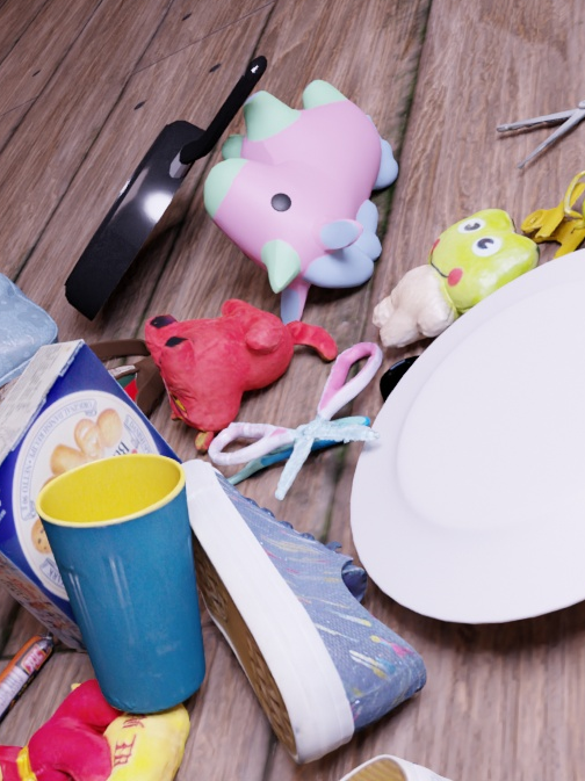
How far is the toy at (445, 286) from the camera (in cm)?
70.8
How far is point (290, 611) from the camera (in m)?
0.54
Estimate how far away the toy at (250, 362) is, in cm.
77.0
